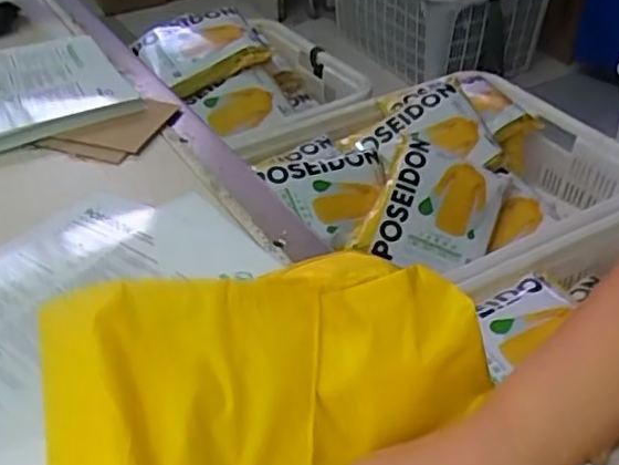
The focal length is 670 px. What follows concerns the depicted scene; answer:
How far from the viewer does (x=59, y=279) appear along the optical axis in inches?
18.70

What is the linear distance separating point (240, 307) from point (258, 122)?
4.064 ft

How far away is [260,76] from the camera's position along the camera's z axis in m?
1.607

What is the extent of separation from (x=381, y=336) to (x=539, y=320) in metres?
0.777

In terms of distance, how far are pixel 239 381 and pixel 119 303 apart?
7.0 centimetres

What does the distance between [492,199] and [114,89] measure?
0.896 metres

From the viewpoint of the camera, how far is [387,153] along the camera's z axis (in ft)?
4.776

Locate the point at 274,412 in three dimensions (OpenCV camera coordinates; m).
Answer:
(-0.018, 0.091, 0.339)

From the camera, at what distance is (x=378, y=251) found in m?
1.279

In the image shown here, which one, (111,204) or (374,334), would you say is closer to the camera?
(374,334)

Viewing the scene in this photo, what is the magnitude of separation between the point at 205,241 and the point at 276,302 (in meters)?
0.168

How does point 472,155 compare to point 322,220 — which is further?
point 472,155

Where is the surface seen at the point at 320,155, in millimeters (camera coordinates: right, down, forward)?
(23, -166, 1453)

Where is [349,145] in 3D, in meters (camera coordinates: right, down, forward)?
(0.090, -0.193, 1.493)

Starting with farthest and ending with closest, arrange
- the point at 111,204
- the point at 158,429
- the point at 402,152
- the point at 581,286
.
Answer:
the point at 402,152 → the point at 581,286 → the point at 111,204 → the point at 158,429

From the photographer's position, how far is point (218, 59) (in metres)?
1.562

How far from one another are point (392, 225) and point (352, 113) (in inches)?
17.32

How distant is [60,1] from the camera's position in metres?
0.905

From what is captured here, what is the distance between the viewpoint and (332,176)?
53.53 inches

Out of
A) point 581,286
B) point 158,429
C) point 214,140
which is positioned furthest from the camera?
point 581,286

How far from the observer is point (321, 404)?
1.172 ft

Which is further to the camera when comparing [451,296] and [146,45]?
[146,45]

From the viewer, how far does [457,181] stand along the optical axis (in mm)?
1352
